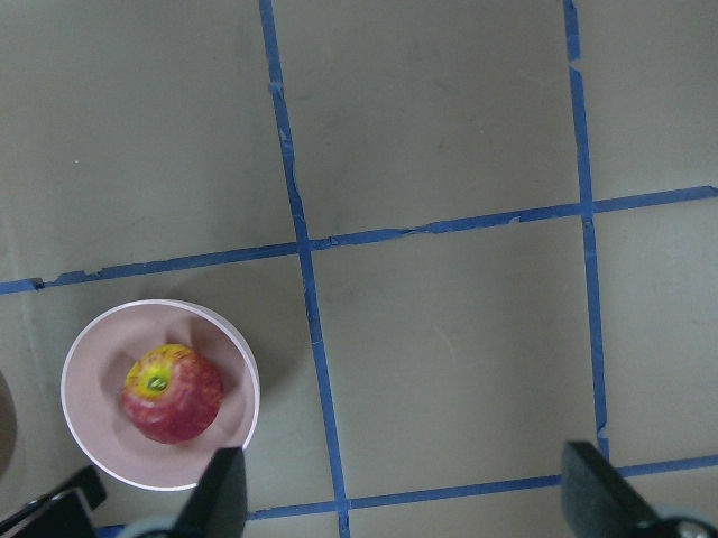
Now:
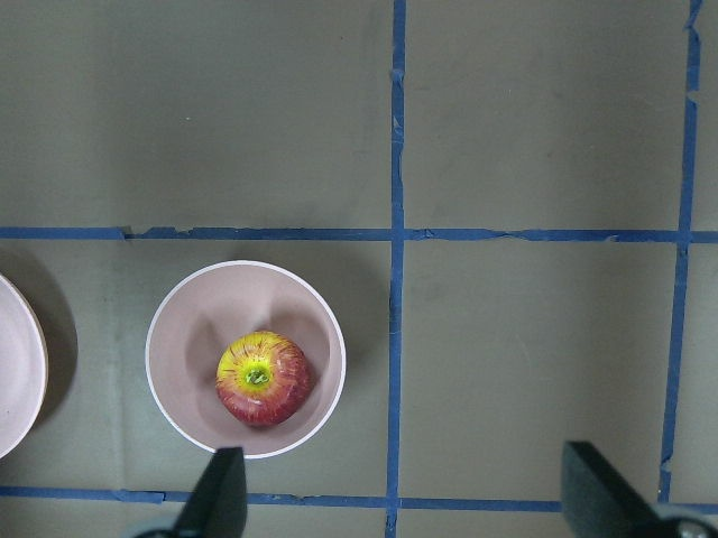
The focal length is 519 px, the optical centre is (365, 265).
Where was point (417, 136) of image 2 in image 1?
[307, 146]
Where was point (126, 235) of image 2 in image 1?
[37, 286]
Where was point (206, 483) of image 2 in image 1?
on the gripper
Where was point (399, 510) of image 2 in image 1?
[350, 511]
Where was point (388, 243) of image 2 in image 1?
[296, 256]
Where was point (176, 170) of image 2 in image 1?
[74, 215]
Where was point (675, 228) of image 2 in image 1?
[577, 200]
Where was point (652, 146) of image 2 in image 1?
[542, 122]
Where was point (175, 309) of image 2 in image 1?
[87, 356]
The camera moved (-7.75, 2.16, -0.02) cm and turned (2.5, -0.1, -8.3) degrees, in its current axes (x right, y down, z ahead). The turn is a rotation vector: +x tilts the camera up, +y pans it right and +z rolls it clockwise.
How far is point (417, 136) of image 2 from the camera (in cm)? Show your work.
Same point in image 1: (307, 146)
Lens distortion: small
With the camera's turn undone = (307, 146) rotated by (-2.5, 0.1, 8.3) degrees = (324, 163)
Disparity in x = 324 - 417 = -93 px
Pixels from centre = 324 - 365 = -41 px
Depth = (focal length * move right - pixels from centre * move ahead) / disparity = (519 * (-7.75) - (-41) * (-0.02)) / (-93) = (-4022.25 - 0.82) / (-93) = -4023.07 / (-93) = 43.3 cm
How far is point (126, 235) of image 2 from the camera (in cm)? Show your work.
Same point in image 1: (37, 286)
Lens distortion: small
With the camera's turn undone = (37, 286) rotated by (-2.5, 0.1, 8.3) degrees = (37, 261)
Disparity in x = 37 - 126 = -89 px
Pixels from centre = 37 - 365 = -328 px
Depth = (focal length * move right - pixels from centre * move ahead) / disparity = (519 * (-7.75) - (-328) * (-0.02)) / (-89) = (-4022.25 - 6.56) / (-89) = -4028.81 / (-89) = 45.3 cm
